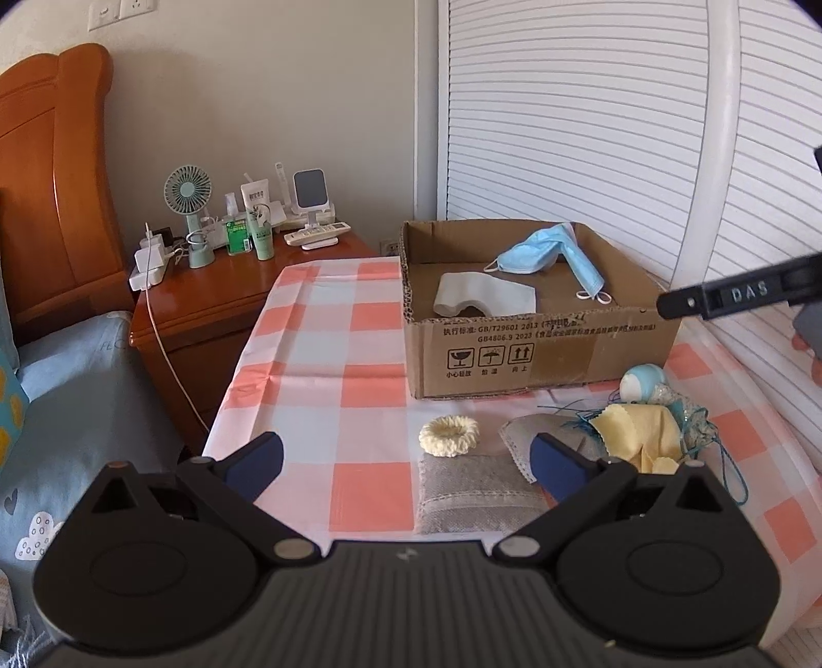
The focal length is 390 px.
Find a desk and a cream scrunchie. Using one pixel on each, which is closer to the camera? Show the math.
Desk: pixel (313, 360), depth ≈ 36.1 cm
Cream scrunchie: pixel (449, 435), depth ≈ 27.4 cm
Compare the depths: 27.4 < 36.1
Closer: cream scrunchie
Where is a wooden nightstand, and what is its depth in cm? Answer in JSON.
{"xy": [220, 288], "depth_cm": 61.6}
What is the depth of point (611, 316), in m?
0.28
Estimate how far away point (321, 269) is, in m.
0.53
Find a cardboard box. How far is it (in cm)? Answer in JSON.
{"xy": [540, 355], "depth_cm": 29.6}
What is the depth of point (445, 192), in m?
1.05
